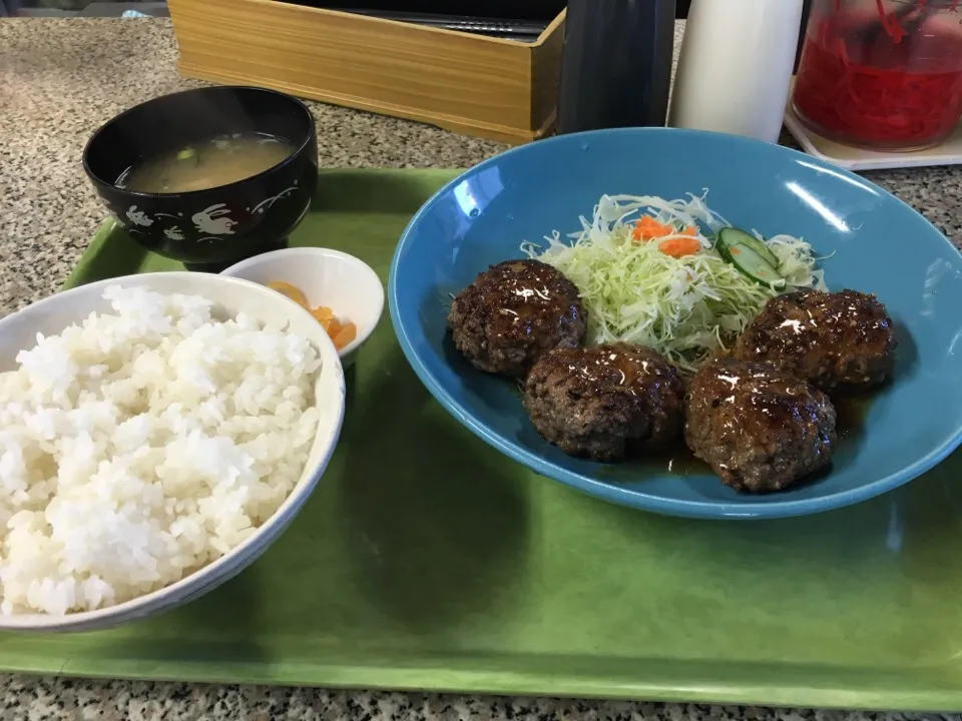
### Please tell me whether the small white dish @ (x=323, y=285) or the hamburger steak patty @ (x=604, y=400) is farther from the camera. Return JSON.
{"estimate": "small white dish"}

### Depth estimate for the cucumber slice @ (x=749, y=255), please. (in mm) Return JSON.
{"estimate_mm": 429}

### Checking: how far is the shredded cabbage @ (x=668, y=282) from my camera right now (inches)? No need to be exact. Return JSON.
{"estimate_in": 17}

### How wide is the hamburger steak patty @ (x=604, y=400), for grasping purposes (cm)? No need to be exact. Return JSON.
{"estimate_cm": 6}

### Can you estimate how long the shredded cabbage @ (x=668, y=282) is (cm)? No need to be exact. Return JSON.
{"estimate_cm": 13}

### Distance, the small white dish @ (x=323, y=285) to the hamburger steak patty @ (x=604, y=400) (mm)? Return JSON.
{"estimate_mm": 141}

